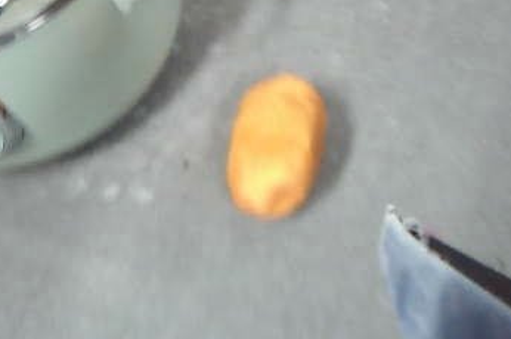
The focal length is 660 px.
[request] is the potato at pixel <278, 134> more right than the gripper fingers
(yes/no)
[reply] Yes.
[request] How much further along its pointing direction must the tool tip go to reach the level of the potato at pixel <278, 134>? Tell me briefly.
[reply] The potato at pixel <278, 134>: 0.238 metres.
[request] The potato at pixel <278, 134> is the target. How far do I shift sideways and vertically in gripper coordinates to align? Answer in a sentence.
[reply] It's 0.065 metres to the right and 0.085 metres down in the gripper's frame.
